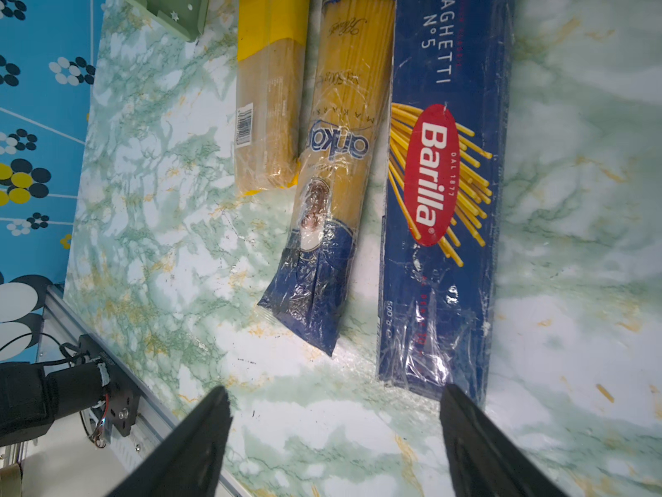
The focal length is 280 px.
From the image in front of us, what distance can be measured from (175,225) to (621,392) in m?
0.449

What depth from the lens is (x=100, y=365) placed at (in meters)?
0.441

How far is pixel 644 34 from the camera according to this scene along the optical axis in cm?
15.2

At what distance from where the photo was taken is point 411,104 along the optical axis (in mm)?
180

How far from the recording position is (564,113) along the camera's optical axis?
0.169 metres

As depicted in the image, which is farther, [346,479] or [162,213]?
[162,213]

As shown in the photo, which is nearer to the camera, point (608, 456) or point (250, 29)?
point (608, 456)

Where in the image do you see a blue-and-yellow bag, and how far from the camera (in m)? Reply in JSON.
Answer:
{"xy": [335, 180], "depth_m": 0.216}

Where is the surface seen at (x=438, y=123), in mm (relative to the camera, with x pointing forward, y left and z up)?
(171, -68, 73)

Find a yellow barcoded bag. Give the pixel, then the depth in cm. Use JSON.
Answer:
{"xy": [266, 108], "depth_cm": 24.7}

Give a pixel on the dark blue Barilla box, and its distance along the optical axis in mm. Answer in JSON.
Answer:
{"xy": [443, 215], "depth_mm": 168}

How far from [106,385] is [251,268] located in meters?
0.342

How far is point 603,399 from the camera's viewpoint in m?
0.159

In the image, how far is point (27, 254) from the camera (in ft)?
1.885

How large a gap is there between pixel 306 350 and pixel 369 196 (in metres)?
0.146

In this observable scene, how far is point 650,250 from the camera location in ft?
0.492

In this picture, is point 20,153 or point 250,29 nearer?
point 250,29

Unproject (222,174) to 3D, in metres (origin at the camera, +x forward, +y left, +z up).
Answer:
(0.332, 0.129, 0.084)

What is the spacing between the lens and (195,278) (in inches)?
13.91

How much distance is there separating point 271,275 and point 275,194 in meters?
0.080
